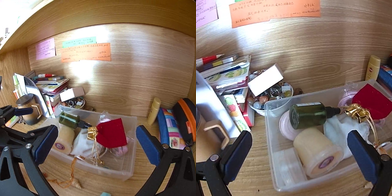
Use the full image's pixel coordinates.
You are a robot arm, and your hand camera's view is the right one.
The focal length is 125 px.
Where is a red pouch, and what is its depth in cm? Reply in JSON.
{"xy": [372, 101], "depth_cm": 20.3}
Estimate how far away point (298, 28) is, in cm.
26.1
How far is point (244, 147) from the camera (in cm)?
9.0
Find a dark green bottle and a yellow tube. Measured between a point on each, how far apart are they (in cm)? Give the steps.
Dark green bottle: at (310, 115), depth ≈ 19.2 cm
Yellow tube: at (372, 68), depth ≈ 32.9 cm
Offset in the image plane ≈ 23.9 cm
Depth offset = 32.9 − 19.2 = 13.7 cm
Straight-line distance = √(offset in the image plane² + depth offset²) = √(23.9² + 13.7²) = 27.5 cm
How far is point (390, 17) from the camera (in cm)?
26.4
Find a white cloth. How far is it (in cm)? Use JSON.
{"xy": [344, 128], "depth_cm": 19.2}
